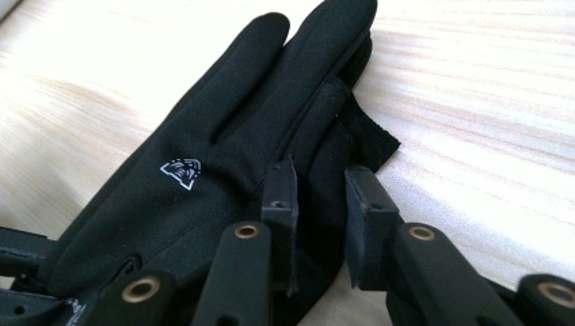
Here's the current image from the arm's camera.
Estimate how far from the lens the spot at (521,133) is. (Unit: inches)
It's 4.4 inches away.
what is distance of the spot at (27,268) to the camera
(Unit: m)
Somewhere near 0.098 meters.
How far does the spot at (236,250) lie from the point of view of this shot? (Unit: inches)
About 2.5 inches.
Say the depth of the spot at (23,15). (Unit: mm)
Depth: 272 millimeters.
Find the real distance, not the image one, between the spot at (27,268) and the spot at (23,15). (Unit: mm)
About 291 millimeters, straight-line.
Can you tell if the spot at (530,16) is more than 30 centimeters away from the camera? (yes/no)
No
